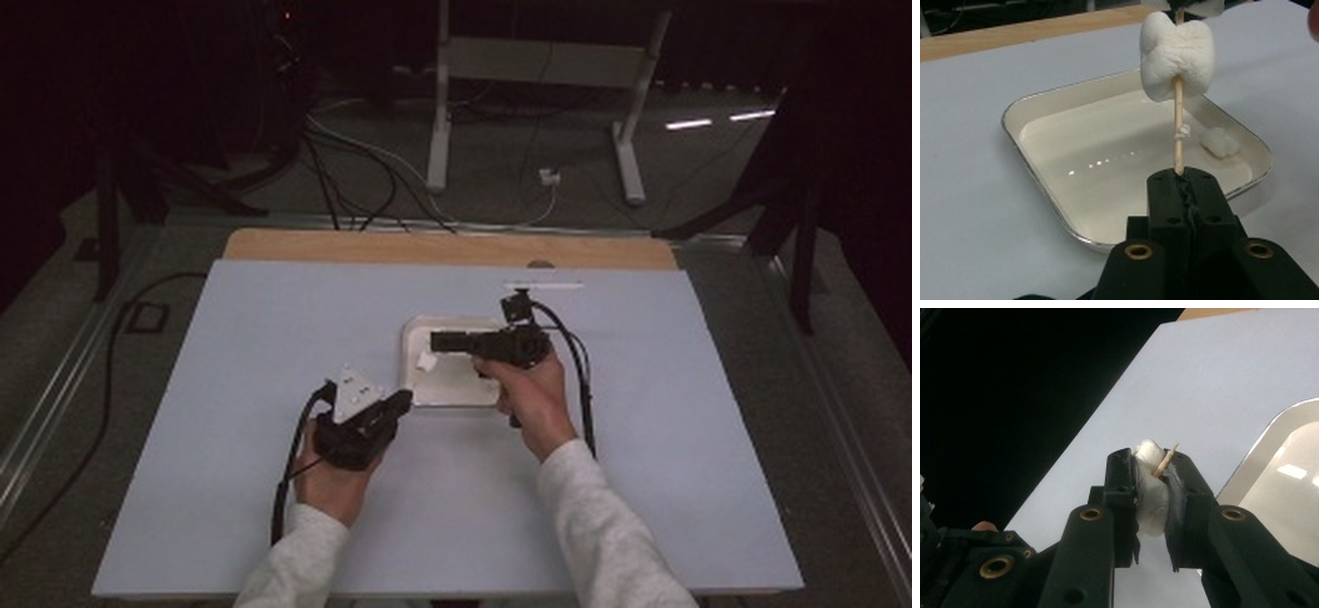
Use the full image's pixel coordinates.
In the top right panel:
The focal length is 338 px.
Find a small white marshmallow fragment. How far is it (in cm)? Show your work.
Location: (1220, 140)
Opposite edges: (1205, 131), (1234, 154)
Size in the image = √((1234 − 1205)² + (154 − 131)²) = 37 px
Real size ≈ 2.9 cm
Depth = focal length × real size / size in the image = 338 × 2.9 / 37 = 26.5 cm
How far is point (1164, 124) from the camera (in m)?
0.272
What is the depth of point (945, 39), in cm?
38.0
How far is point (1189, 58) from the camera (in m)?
0.122
